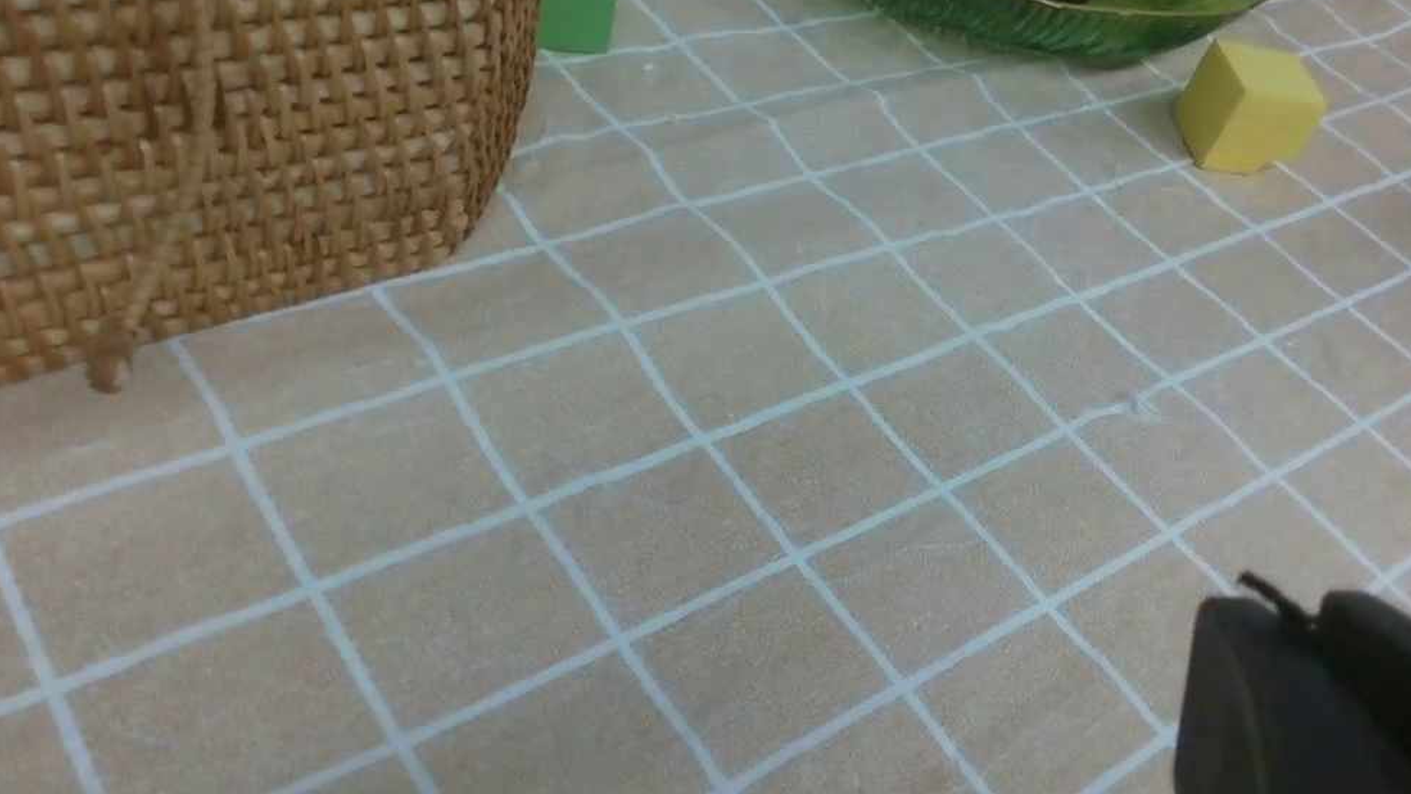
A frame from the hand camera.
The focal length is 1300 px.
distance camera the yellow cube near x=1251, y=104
Approximately 483 millimeters.

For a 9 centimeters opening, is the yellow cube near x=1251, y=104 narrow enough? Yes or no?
Yes.

